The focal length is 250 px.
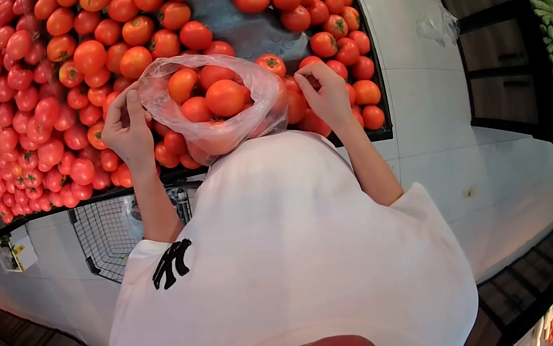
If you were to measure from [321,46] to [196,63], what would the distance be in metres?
0.261

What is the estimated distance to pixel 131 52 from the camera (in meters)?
0.355

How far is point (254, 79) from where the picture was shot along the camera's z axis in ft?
1.211

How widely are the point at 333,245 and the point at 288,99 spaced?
31.0cm

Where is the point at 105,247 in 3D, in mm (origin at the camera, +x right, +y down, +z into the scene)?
(-905, 388, 1035)

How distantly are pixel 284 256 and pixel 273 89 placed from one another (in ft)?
0.836

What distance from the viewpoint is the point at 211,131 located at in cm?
34.6

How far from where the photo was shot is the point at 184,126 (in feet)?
1.122

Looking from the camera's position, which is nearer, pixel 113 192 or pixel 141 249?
pixel 141 249

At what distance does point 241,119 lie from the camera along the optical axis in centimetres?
36.0

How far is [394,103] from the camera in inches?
59.38

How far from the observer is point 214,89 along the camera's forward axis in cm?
38.7

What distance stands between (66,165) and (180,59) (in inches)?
17.10

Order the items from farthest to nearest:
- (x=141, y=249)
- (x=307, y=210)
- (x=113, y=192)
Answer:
(x=113, y=192), (x=141, y=249), (x=307, y=210)

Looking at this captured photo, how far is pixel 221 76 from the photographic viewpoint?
405 millimetres

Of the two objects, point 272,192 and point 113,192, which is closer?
point 272,192

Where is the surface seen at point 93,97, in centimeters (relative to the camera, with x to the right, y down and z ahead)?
(-40.4, -18.3, 42.5)

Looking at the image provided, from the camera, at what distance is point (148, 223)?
1.166ft

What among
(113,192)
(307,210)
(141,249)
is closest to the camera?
(307,210)

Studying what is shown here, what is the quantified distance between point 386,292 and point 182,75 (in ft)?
1.477

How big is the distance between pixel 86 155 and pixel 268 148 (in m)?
0.478

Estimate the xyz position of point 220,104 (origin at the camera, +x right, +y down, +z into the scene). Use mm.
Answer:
(-91, -115, 390)

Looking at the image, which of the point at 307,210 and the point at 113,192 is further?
the point at 113,192
